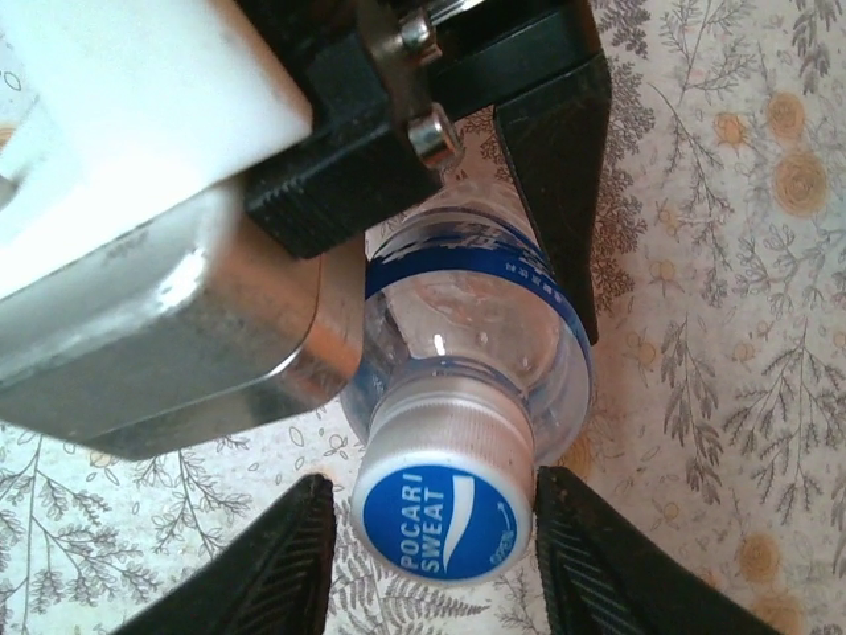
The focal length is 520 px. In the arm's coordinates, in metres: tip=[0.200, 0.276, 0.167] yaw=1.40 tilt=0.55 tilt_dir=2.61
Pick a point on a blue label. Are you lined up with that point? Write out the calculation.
Blue label: at (439, 521)
Spot straight below the gripper: (435, 494)
Gap right in the image ≈ -0.002 m
Gap up in the image ≈ -0.001 m
Image right, in the arm's axes = (cos(yaw), sin(yaw)) = (cos(1.40), sin(1.40)) = (0.170, 0.985)
Image up, in the arm's axes = (-sin(yaw), cos(yaw)) = (-0.985, 0.170)
Move = gap right × image right + gap up × image up = -0.002 × (0.170, 0.985) + (-0.001) × (-0.985, 0.170) = (0.001, -0.002) m
Target = tip + move = (0.200, 0.276) + (0.001, -0.002) = (0.201, 0.274) m
Length of the move = √(0.001² + (-0.002)²) = 0.002 m
Lined up (within 0.02 m)? 0.002 < 0.02, so yes
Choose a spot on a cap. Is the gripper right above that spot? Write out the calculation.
Cap: at (444, 486)
Spot straight below the gripper: (435, 494)
Gap right in the image ≈ -0.002 m
Gap up in the image ≈ 0.005 m
Image right, in the arm's axes = (cos(yaw), sin(yaw)) = (cos(1.40), sin(1.40)) = (0.170, 0.985)
Image up, in the arm's axes = (-sin(yaw), cos(yaw)) = (-0.985, 0.170)
Move = gap right × image right + gap up × image up = -0.002 × (0.170, 0.985) + 0.005 × (-0.985, 0.170) = (-0.005, -0.001) m
Target = tip + move = (0.200, 0.276) + (-0.005, -0.001) = (0.195, 0.275) m
Length of the move = √((-0.005)² + (-0.001)²) = 0.005 m
Lined up (within 0.02 m)? 0.005 < 0.02, so yes
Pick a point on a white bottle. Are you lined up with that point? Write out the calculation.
White bottle: at (468, 396)
Spot straight below the gripper: (435, 494)
Gap right in the image ≈ 0.005 m
Gap up in the image ≈ 0.018 m
Image right, in the arm's axes = (cos(yaw), sin(yaw)) = (cos(1.40), sin(1.40)) = (0.170, 0.985)
Image up, in the arm's axes = (-sin(yaw), cos(yaw)) = (-0.985, 0.170)
Move = gap right × image right + gap up × image up = 0.005 × (0.170, 0.985) + 0.018 × (-0.985, 0.170) = (-0.017, 0.008) m
Target = tip + move = (0.200, 0.276) + (-0.017, 0.008) = (0.183, 0.284) m
Length of the move = √((-0.017)² + 0.008²) = 0.019 m
Lined up (within 0.02 m)? 0.019 < 0.02, so yes
